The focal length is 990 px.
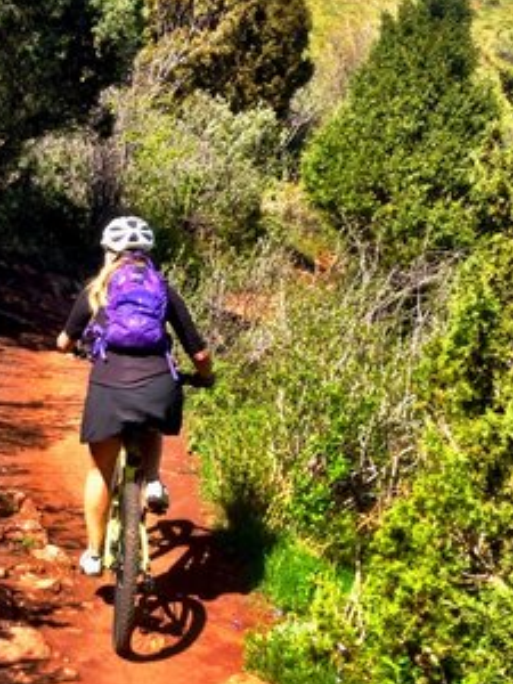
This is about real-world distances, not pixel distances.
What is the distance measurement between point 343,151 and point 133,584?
13124mm

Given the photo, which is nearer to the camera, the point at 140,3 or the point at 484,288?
the point at 484,288

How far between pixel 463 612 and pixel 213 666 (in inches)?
62.3

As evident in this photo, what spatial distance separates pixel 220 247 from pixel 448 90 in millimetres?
5241

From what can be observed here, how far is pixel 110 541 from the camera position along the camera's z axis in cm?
520

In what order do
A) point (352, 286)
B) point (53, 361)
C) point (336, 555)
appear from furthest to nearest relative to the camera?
point (53, 361)
point (352, 286)
point (336, 555)

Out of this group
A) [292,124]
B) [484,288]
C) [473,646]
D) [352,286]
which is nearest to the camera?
[473,646]

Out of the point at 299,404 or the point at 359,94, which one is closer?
the point at 299,404

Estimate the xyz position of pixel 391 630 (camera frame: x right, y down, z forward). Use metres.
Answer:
(0.60, 1.28, 4.31)

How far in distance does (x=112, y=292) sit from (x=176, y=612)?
180 centimetres

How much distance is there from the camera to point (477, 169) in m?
5.56

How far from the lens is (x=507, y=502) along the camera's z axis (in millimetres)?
4299

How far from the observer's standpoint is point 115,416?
4.85 meters

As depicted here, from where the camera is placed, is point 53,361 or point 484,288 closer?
point 484,288

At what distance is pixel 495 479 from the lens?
172 inches

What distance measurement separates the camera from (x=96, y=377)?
4937 millimetres

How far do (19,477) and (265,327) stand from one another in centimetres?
280

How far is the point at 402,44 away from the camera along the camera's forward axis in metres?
19.8

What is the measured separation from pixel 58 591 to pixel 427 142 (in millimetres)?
12686

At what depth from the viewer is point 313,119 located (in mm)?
29264

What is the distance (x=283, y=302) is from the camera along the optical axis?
832 centimetres

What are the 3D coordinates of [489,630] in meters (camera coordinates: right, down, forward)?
(0.91, 1.12, 3.79)

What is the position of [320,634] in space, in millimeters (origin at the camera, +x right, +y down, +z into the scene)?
(308, 1396, 4632)
